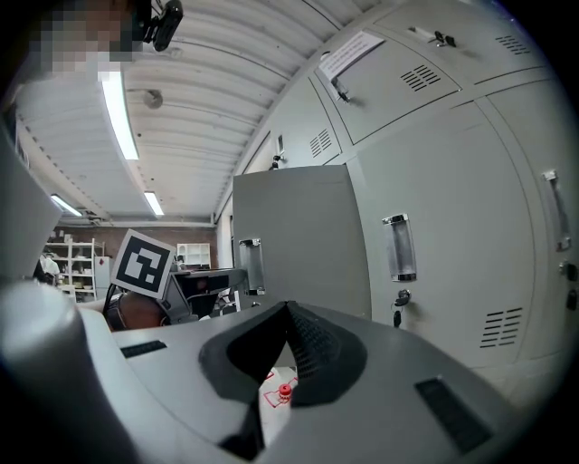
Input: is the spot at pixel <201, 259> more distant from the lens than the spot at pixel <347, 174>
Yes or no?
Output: yes
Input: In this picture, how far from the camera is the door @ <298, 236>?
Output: 237 mm
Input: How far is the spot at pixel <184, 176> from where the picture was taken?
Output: 2069 mm
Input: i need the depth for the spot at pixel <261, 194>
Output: 251 mm
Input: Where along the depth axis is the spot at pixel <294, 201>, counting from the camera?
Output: 248 mm
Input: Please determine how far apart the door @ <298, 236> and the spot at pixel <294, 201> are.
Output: 66 mm
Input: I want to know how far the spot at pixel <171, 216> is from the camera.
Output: 3197 mm
